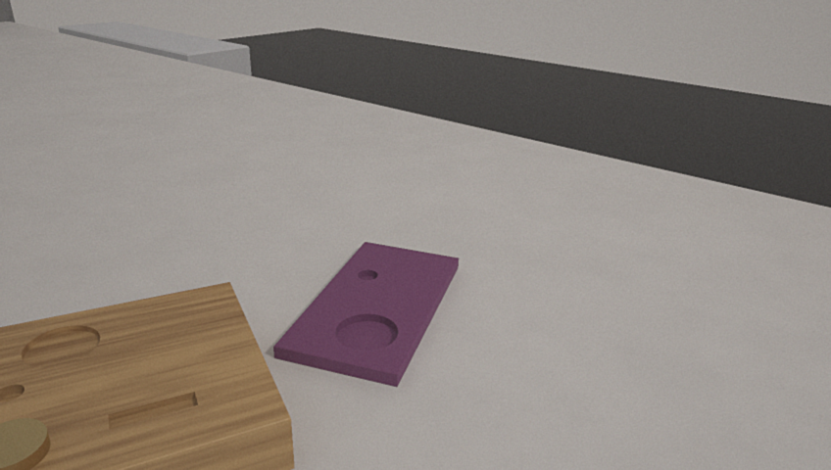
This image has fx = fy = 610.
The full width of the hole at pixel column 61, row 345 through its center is 3.4 cm.
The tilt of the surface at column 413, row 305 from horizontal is 0°.
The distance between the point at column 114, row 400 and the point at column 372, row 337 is 14.0 cm.
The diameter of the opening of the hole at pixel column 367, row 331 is 3.6 cm.
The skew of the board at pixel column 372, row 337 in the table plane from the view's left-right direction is 73°.
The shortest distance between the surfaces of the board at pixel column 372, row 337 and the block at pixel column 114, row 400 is 1.2 cm.
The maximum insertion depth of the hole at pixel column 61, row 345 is 0.3 cm.
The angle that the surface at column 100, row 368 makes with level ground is 0°.
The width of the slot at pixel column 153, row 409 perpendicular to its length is 0.9 cm.
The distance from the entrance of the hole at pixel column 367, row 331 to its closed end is 0.5 cm.
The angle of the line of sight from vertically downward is 64°.
